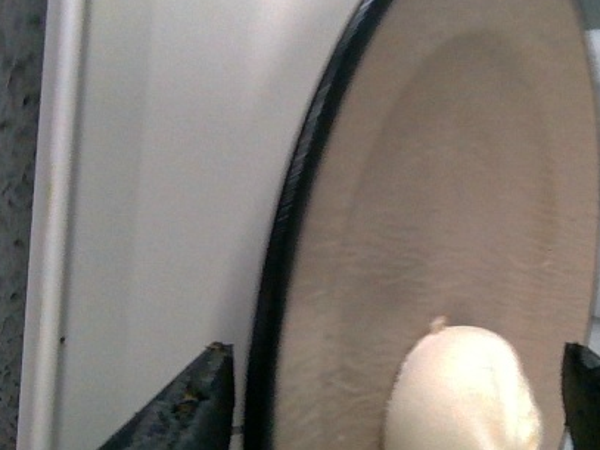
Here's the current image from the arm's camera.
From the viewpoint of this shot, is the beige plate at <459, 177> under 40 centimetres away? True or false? true
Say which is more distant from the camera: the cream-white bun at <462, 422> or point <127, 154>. the cream-white bun at <462, 422>
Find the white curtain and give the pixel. I can't find the white curtain in this picture.
